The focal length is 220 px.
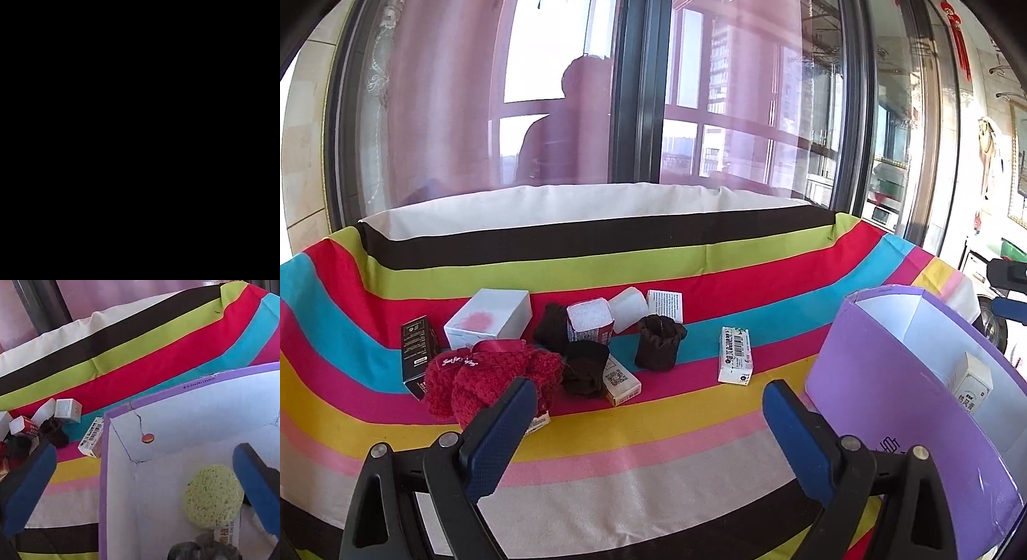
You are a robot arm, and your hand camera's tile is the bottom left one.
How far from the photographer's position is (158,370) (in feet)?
1.381

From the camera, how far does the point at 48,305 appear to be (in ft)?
1.331

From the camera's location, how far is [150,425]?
28.9 cm

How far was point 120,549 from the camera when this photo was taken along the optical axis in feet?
0.603

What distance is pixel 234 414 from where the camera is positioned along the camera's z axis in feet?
0.934

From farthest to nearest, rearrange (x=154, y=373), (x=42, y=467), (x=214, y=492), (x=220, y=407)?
(x=154, y=373) > (x=220, y=407) > (x=214, y=492) > (x=42, y=467)

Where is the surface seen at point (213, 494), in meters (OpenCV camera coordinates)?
(0.082, 0.088, 0.233)

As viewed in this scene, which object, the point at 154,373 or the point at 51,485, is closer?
the point at 51,485

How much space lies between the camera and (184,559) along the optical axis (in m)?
0.189

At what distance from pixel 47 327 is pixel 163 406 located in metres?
0.337

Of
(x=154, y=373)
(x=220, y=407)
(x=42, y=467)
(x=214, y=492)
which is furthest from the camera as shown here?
(x=154, y=373)

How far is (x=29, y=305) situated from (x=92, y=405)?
258 millimetres

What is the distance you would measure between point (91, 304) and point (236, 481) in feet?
1.676

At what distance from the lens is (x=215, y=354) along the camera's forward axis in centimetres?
39.2

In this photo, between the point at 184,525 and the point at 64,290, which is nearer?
the point at 184,525

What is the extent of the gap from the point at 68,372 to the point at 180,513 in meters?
0.344

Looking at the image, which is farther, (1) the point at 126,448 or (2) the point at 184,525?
(1) the point at 126,448

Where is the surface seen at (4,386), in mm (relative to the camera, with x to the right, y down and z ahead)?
(-332, -69, 460)

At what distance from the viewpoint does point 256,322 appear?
30.4 centimetres

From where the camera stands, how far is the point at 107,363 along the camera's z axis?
16.97 inches

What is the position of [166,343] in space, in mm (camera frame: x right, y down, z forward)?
(52, -148, 409)

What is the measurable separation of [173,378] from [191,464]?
0.587 ft

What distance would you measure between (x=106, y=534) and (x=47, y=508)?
0.203m
